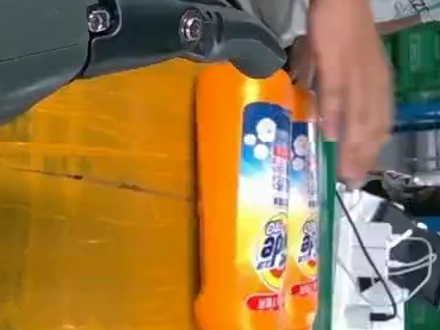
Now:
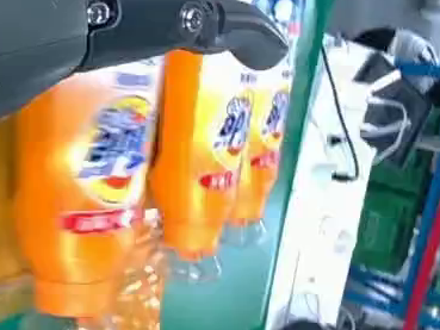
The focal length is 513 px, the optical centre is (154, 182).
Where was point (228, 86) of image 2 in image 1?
[263, 207]
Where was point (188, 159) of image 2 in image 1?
[234, 280]
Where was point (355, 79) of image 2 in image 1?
[373, 220]
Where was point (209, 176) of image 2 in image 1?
[256, 298]
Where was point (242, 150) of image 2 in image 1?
[283, 275]
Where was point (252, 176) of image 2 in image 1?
[294, 307]
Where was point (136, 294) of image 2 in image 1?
out of view
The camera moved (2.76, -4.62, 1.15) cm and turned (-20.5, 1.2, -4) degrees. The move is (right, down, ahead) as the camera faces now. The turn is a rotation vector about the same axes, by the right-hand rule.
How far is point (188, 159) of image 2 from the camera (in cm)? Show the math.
Match in image 1: (234, 280)
Lens distortion: small
With the camera's turn undone = (234, 280) rotated by (20.5, -1.2, 4) degrees = (222, 100)
Disparity in y = 100 - 159 = -59 px
Pixels from centre = 100 - 182 = -82 px
Depth = (focal length · move down - pixels from centre · move ahead) / disparity = (513 · (-4.62) - (-82) · 1.15) / (-59) = (-2370.06 - (-94.3)) / (-59) = -2275.76 / (-59) = 38.6 cm
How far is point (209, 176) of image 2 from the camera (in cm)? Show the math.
Match in image 1: (256, 298)
Lens distortion: small
With the camera's turn undone = (256, 298) rotated by (20.5, -1.2, 4) degrees = (241, 118)
Disparity in y = 118 - 176 = -58 px
Pixels from centre = 118 - 182 = -64 px
Depth = (focal length · move down - pixels from centre · move ahead) / disparity = (513 · (-4.62) - (-64) · 1.15) / (-58) = (-2370.06 - (-73.6)) / (-58) = -2296.46 / (-58) = 39.6 cm
